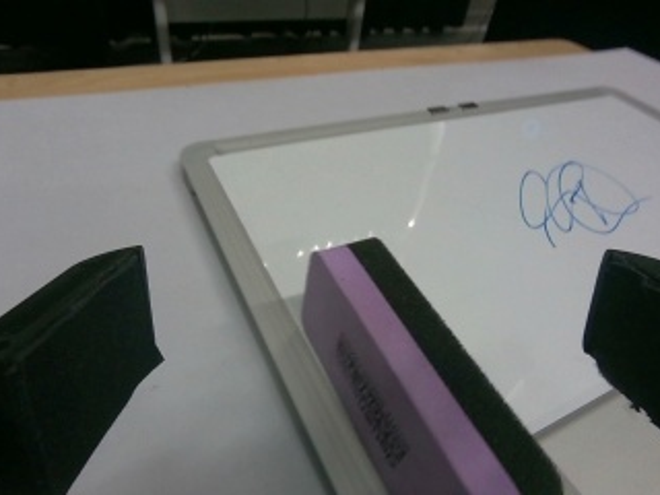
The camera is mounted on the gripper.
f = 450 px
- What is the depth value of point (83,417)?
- 0.067 metres
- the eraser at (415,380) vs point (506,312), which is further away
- point (506,312)
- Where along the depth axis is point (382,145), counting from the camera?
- 0.333 metres
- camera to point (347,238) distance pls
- 0.256 metres
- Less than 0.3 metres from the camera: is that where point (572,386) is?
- yep
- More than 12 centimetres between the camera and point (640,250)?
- yep
